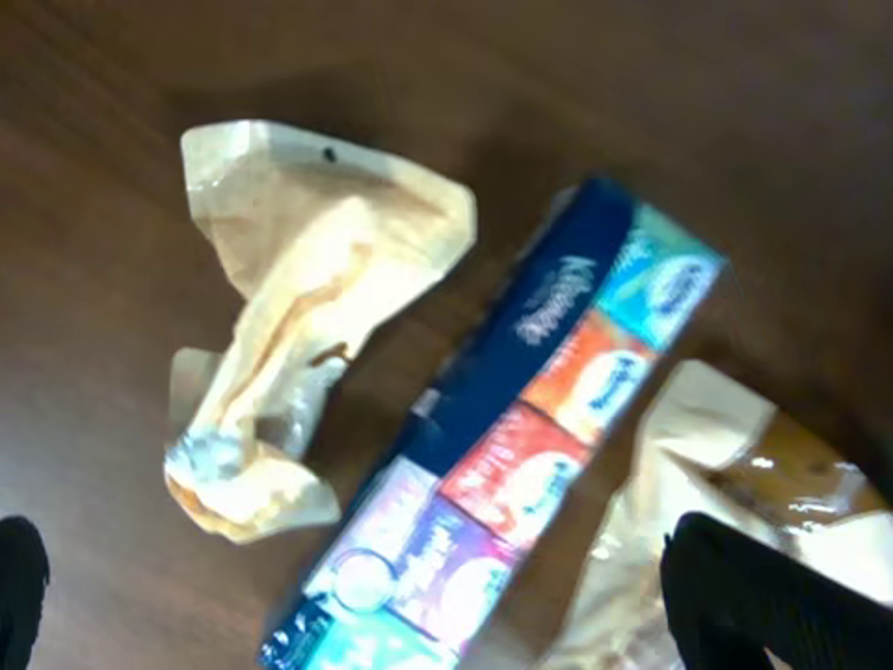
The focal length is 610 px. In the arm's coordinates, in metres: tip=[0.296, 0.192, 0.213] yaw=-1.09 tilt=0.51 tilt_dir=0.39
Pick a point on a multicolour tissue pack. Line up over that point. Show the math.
Multicolour tissue pack: at (518, 408)
Spot straight below the gripper: (350, 421)
Gap right in the picture ≈ 0.072 m
Gap up in the picture ≈ 0.011 m
Picture right, in the arm's axes = (cos(yaw), sin(yaw)) = (cos(-1.09), sin(-1.09)) = (0.462, -0.887)
Picture up, in the arm's axes = (-sin(yaw), cos(yaw)) = (0.887, 0.462)
Move = gap right × picture right + gap up × picture up = 0.072 × (0.462, -0.887) + 0.011 × (0.887, 0.462) = (0.043, -0.059) m
Goal = tip + move = (0.296, 0.192) + (0.043, -0.059) = (0.339, 0.133) m
Length of the move = √(0.043² + (-0.059)²) = 0.073 m
Lined up already (within 0.02 m)? 0.073 ≥ 0.02, so no
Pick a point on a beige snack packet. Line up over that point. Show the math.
Beige snack packet: at (337, 226)
Spot straight below the gripper: (350, 421)
Gap right in the picture ≈ -0.007 m
Gap up in the picture ≈ 0.088 m
Picture right, in the arm's axes = (cos(yaw), sin(yaw)) = (cos(-1.09), sin(-1.09)) = (0.462, -0.887)
Picture up, in the arm's axes = (-sin(yaw), cos(yaw)) = (0.887, 0.462)
Move = gap right × picture right + gap up × picture up = -0.007 × (0.462, -0.887) + 0.088 × (0.887, 0.462) = (0.075, 0.047) m
Goal = tip + move = (0.296, 0.192) + (0.075, 0.047) = (0.371, 0.239) m
Length of the move = √(0.075² + 0.047²) = 0.089 m
Lined up already (within 0.02 m)? 0.089 ≥ 0.02, so no
